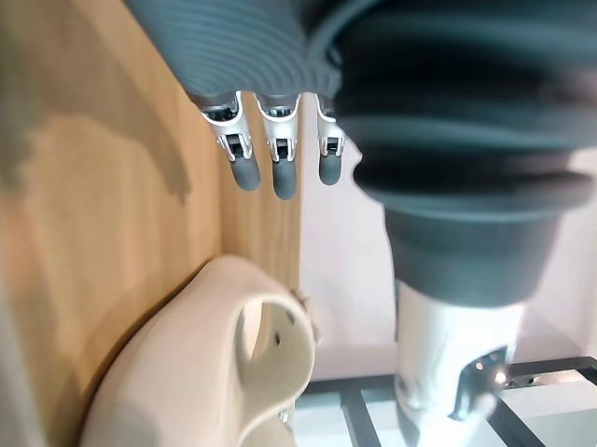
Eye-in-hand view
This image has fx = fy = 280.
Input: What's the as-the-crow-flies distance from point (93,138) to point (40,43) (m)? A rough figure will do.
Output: approx 0.03 meters
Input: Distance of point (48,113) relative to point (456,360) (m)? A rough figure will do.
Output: They're about 0.12 meters apart.
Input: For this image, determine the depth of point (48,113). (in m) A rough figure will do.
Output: 0.07 meters from the camera.
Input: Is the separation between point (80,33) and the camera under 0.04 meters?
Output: no
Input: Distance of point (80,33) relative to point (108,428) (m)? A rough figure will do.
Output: Around 0.10 meters, point to point.
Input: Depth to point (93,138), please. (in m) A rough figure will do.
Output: It's about 0.09 meters away.
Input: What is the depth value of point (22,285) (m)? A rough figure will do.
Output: Somewhere near 0.07 meters.
